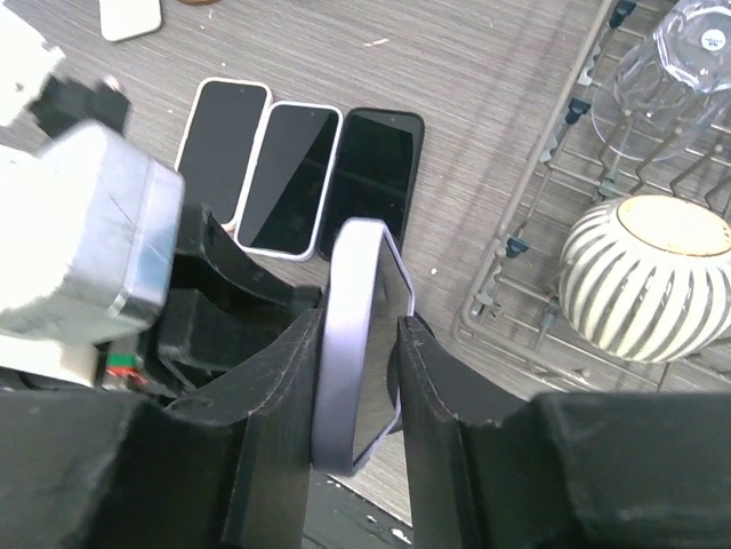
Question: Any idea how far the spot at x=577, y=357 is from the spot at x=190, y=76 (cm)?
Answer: 45.4

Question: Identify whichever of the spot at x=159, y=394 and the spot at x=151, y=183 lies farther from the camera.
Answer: spot at x=159, y=394

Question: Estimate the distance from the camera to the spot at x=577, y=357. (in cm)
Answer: 35.4

